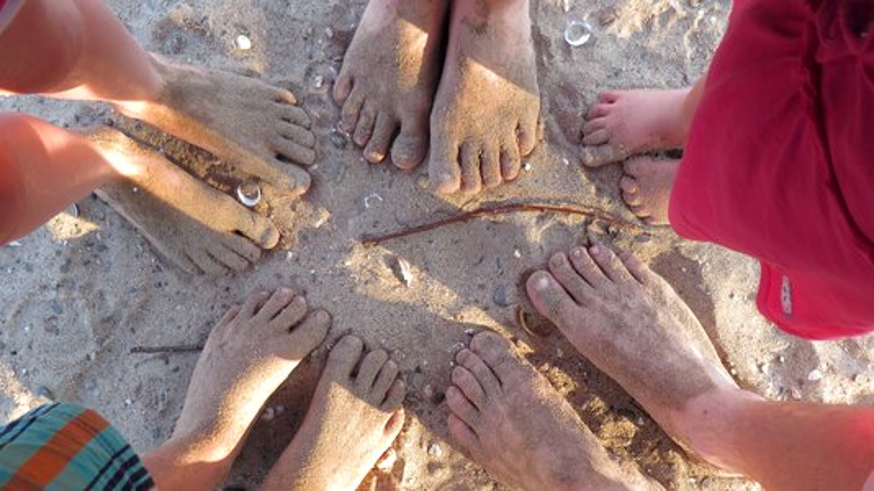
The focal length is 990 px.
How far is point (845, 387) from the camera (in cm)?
94.1
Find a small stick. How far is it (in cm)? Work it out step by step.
Location: (496, 210)
Edge pixels: (362, 239), (637, 226)
Apparent size = sqrt((637 - 362)**2 + (239 - 226)**2) = 275 px
Physical size ~ 26.0 cm
Distance = focal length * physical size / apparent size = 990 * 26.0 / 275 = 93.6 cm
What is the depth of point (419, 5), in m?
0.888
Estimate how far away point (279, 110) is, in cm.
93.0
